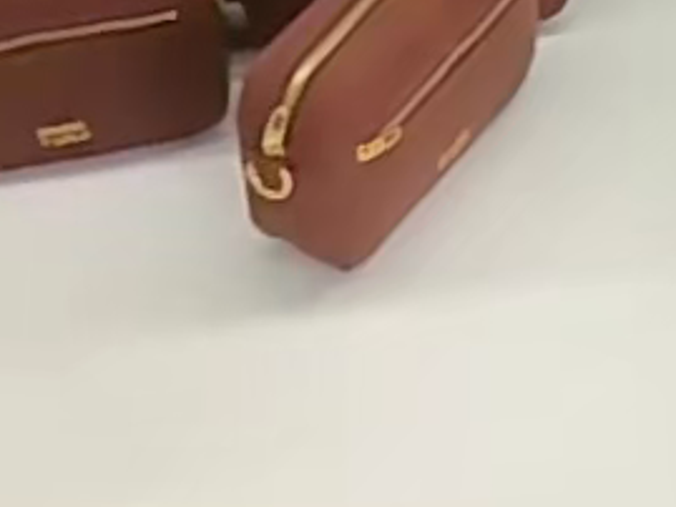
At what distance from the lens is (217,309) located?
2.616 ft

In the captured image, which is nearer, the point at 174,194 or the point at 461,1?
the point at 461,1

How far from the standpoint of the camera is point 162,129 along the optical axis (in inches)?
30.23

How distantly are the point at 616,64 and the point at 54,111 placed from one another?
310 millimetres

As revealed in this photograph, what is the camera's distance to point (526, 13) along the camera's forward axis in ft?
2.359

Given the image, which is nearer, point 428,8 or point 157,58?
point 428,8

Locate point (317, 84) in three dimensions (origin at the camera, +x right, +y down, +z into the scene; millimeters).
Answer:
(-9, -75, 629)

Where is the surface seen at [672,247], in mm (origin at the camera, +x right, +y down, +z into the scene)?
(177, -3, 748)

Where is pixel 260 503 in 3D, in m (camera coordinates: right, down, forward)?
(-0.043, 0.138, 0.783)

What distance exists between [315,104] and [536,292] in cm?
20.8

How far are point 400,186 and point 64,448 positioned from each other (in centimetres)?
24.3

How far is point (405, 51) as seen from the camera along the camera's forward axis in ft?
2.117

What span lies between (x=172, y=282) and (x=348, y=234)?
162 millimetres

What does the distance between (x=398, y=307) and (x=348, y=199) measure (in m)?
0.155

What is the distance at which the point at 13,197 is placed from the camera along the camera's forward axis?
30.94 inches

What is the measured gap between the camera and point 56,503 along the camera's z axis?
2.505 feet

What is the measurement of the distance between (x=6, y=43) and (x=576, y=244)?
0.319 metres

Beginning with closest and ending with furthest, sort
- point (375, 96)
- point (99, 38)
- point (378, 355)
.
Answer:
point (375, 96) → point (99, 38) → point (378, 355)

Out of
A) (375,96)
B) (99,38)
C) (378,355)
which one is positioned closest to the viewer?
(375,96)

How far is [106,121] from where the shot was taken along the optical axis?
2.484 feet

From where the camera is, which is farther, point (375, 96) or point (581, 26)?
point (581, 26)

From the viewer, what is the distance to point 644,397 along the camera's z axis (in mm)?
743

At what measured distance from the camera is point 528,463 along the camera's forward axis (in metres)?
0.762
